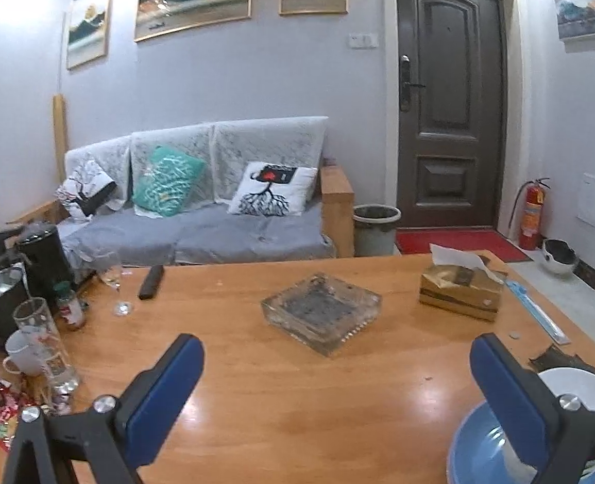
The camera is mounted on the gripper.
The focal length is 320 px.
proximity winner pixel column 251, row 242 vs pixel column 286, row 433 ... pixel column 286, row 433
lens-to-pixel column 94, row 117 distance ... 1.85 metres
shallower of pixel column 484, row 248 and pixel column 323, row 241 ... pixel column 323, row 241
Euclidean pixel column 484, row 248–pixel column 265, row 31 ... 2.07 metres
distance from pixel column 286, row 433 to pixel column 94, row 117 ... 2.42 metres
